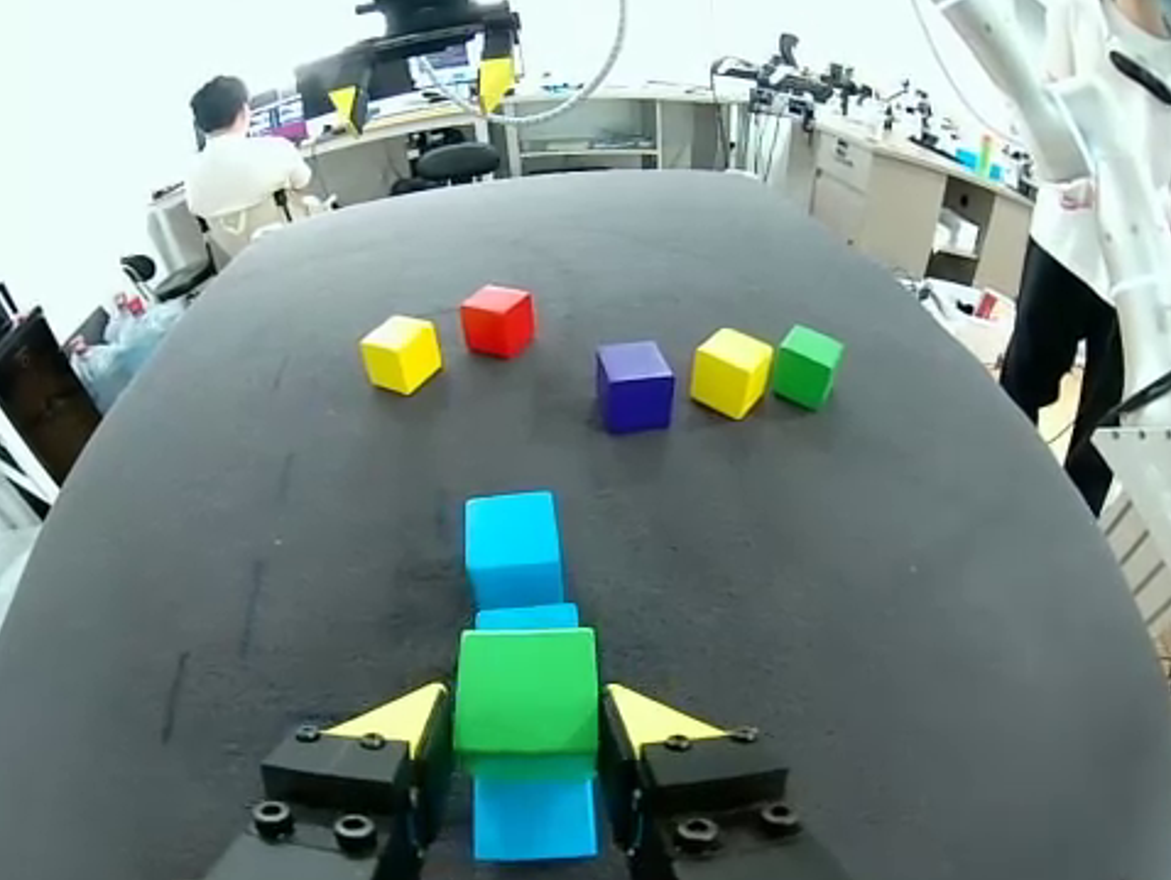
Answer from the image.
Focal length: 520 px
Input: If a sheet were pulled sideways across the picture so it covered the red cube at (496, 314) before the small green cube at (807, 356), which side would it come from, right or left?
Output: left
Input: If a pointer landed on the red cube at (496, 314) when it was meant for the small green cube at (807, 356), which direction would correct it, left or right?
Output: right
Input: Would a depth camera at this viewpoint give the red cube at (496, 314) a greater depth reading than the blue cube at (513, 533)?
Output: yes
